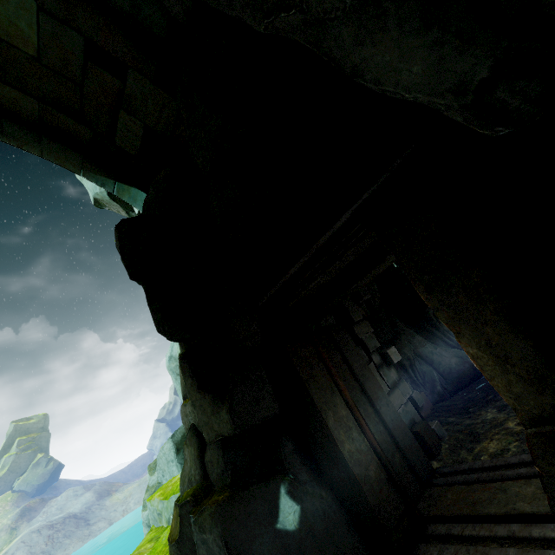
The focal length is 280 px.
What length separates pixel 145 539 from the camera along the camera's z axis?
858cm

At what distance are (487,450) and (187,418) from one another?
18.3 feet

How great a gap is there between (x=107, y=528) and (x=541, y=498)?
50268mm

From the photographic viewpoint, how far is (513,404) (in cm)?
235

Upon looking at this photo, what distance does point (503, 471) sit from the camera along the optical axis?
3836mm

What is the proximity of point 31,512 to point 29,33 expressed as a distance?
59709 mm

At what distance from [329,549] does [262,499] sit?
1019 millimetres

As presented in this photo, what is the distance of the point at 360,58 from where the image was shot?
1.60 metres

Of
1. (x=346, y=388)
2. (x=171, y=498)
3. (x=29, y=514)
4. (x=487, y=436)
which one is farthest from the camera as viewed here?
(x=29, y=514)

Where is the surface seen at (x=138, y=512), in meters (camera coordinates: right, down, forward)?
(-18.76, 31.74, 37.41)

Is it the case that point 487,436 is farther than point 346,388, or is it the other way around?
point 487,436

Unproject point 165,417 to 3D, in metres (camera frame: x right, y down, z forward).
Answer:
(-28.51, 35.55, 70.44)

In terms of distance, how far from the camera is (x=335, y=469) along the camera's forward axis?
12.6 feet

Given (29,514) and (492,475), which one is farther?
(29,514)

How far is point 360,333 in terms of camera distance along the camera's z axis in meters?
6.17

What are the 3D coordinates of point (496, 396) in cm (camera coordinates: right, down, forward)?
(501, 273, 635)

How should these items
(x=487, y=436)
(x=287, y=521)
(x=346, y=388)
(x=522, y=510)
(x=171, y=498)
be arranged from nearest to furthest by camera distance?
(x=522, y=510), (x=287, y=521), (x=346, y=388), (x=487, y=436), (x=171, y=498)

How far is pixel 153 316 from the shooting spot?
4488mm

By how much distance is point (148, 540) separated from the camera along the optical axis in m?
8.00

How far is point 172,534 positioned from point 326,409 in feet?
15.3

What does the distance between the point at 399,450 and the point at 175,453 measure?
10165mm

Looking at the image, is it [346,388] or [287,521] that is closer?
[287,521]

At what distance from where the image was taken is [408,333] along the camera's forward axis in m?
9.22
